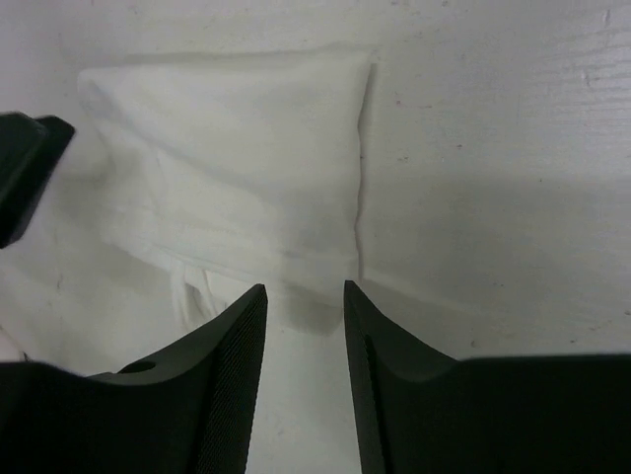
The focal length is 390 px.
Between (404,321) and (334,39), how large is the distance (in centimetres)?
11.3

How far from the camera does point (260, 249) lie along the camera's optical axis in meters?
0.19

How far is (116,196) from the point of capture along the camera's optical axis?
0.27 meters

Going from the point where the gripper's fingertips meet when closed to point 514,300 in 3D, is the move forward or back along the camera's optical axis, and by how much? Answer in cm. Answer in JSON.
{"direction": "back", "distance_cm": 2.3}

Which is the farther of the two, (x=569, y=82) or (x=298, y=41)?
(x=298, y=41)

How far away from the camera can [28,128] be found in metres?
0.16

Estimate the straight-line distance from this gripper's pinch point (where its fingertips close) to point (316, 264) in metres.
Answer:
0.02

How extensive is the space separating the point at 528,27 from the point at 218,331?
0.400ft

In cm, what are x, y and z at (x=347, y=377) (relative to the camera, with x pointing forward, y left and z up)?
(17.2, -1.3, -6.1)

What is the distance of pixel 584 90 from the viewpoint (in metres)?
0.11

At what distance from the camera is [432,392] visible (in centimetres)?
4.3

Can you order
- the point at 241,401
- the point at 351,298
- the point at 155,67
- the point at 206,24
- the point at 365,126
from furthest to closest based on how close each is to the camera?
1. the point at 155,67
2. the point at 206,24
3. the point at 365,126
4. the point at 351,298
5. the point at 241,401

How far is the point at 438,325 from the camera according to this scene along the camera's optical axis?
143 mm

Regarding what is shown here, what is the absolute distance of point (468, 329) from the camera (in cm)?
13.6

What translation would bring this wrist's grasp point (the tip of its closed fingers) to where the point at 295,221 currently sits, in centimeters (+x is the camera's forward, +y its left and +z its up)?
(2.1, 0.5, 2.7)

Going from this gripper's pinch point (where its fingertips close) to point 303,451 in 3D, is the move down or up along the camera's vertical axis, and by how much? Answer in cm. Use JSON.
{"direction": "down", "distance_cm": 8.9}

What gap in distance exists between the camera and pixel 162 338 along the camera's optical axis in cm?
26.4

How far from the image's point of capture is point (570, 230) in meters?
0.11

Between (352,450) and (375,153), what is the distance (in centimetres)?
13.3

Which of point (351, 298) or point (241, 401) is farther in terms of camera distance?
point (351, 298)

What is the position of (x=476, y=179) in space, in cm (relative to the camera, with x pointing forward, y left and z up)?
(12.7, -5.2, 2.0)

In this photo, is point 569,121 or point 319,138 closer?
point 569,121

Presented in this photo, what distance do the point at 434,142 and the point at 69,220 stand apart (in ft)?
1.04

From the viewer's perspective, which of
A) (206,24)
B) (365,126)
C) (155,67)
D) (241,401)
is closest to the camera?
(241,401)

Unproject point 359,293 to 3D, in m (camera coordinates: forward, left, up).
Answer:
(0.130, -0.014, -0.018)

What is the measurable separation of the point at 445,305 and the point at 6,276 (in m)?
0.54
